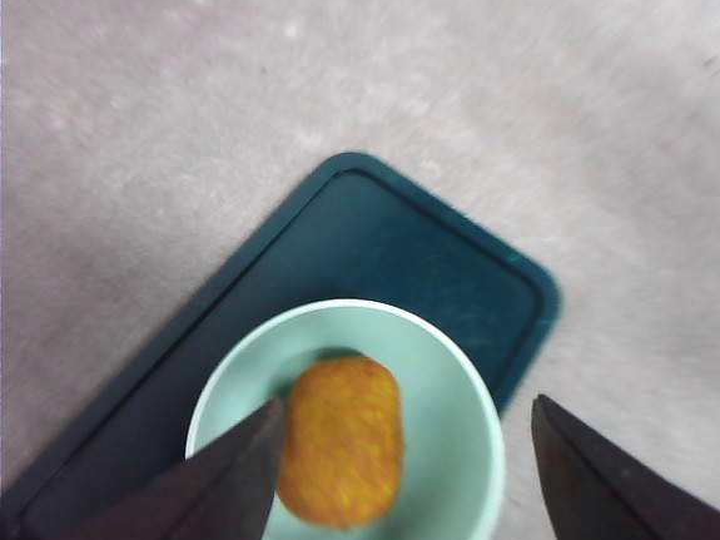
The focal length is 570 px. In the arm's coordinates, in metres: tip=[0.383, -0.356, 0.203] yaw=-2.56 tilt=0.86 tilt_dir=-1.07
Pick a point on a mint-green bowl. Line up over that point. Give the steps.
Mint-green bowl: at (475, 391)
Going straight down, the gripper lands at: (387, 496)
Error right in the picture: about 0.036 m
Error up in the picture: about 0.040 m
Picture right, in the arm's axes = (cos(yaw), sin(yaw)) = (cos(-2.56), sin(-2.56)) = (-0.836, -0.549)
Picture up, in the arm's axes = (-sin(yaw), cos(yaw)) = (0.549, -0.836)
Move = error right * picture right + error up * picture up = 0.036 * (-0.836, -0.549) + 0.040 * (0.549, -0.836) = (-0.008, -0.053) m
New position = tip + move = (0.383, -0.356) + (-0.008, -0.053) = (0.375, -0.409) m
Distance to move = sqrt((-0.008)^2 + (-0.053)^2) = 0.054 m
Lined up to begin with (within 0.02 m)? 0.054 >= 0.02, so no
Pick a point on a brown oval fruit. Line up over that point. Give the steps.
Brown oval fruit: at (341, 441)
Going straight down, the gripper lands at: (387, 496)
Error right in the picture: about -0.020 m
Error up in the picture: about 0.019 m
Picture right, in the arm's axes = (cos(yaw), sin(yaw)) = (cos(-2.56), sin(-2.56)) = (-0.836, -0.549)
Picture up, in the arm's axes = (-sin(yaw), cos(yaw)) = (0.549, -0.836)
Move = error right * picture right + error up * picture up = -0.020 * (-0.836, -0.549) + 0.019 * (0.549, -0.836) = (0.027, -0.005) m
New position = tip + move = (0.383, -0.356) + (0.027, -0.005) = (0.410, -0.361) m
Distance to move = sqrt(0.027^2 + (-0.005)^2) = 0.027 m
Lined up to begin with (within 0.02 m)? 0.027 >= 0.02, so no
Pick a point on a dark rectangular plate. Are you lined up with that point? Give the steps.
Dark rectangular plate: at (377, 239)
Going straight down, the gripper lands at: (387, 496)
Error right in the picture: about -0.006 m
Error up in the picture: about 0.140 m
Picture right, in the arm's axes = (cos(yaw), sin(yaw)) = (cos(-2.56), sin(-2.56)) = (-0.836, -0.549)
Picture up, in the arm's axes = (-sin(yaw), cos(yaw)) = (0.549, -0.836)
Move = error right * picture right + error up * picture up = -0.006 * (-0.836, -0.549) + 0.140 * (0.549, -0.836) = (0.082, -0.114) m
New position = tip + move = (0.383, -0.356) + (0.082, -0.114) = (0.465, -0.470) m
Distance to move = sqrt(0.082^2 + (-0.114)^2) = 0.140 m
Lined up (within 0.02 m)? 0.140 >= 0.02, so no
